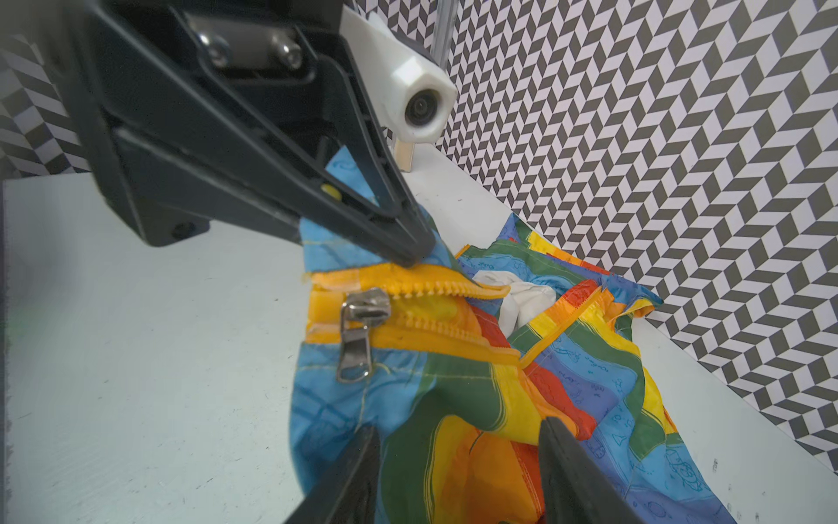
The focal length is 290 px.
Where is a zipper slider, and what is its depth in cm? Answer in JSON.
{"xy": [366, 307], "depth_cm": 8.5}
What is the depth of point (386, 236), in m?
0.088
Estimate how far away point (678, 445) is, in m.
0.313
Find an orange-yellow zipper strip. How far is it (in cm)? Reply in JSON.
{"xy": [431, 339], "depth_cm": 10.1}
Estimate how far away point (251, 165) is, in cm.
7.5
